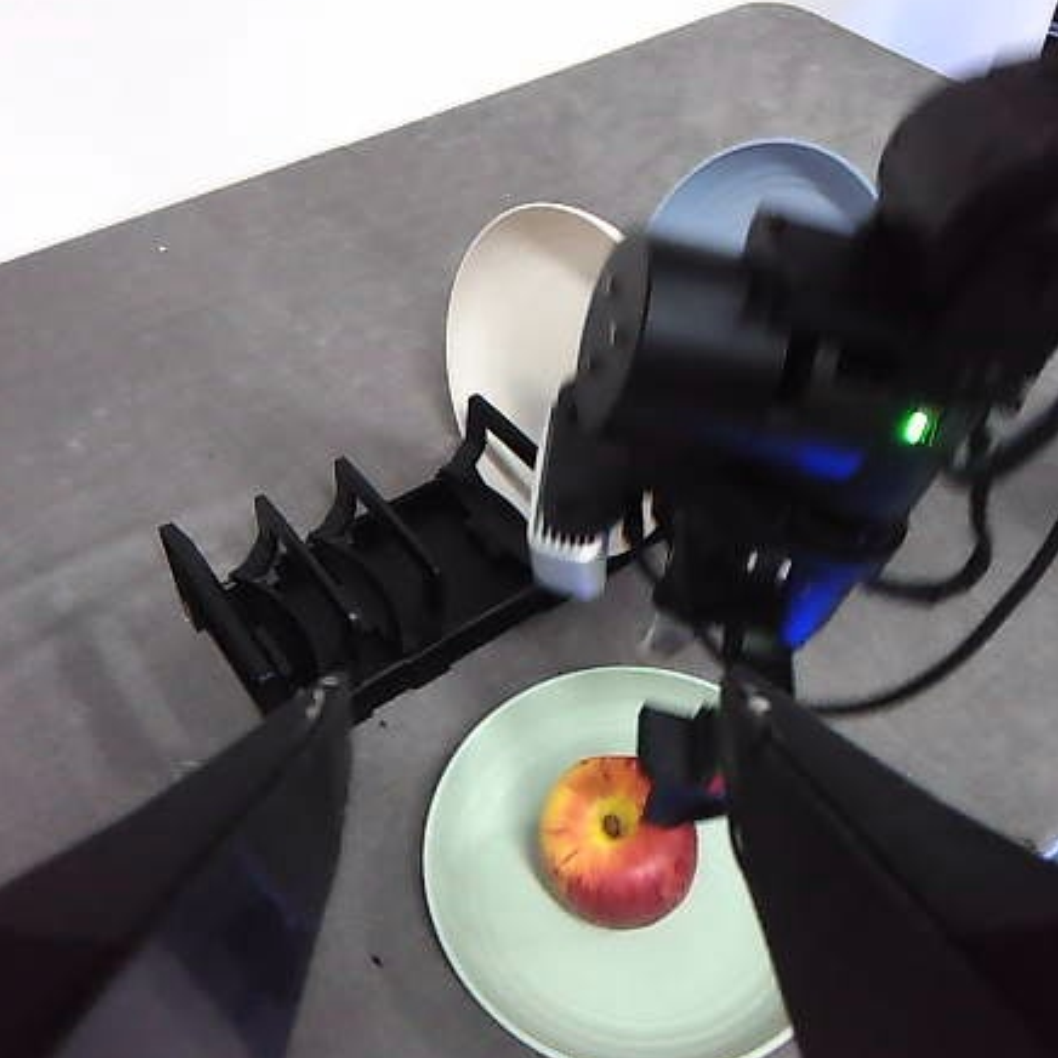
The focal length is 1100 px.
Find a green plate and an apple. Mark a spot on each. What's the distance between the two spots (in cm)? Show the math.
Green plate: at (678, 993), depth ~ 48.7 cm
Apple: at (619, 872), depth ~ 47.1 cm
Offset in the image plane ~ 6.4 cm
Depth offset = 48.7 - 47.1 = 1.6 cm
Total distance = sqrt(offset in the image plane**2 + depth offset**2) = sqrt(6.4**2 + 1.6**2) = 6.6 cm
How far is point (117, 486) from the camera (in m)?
0.700
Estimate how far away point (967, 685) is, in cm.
60.5
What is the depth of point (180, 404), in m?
0.753
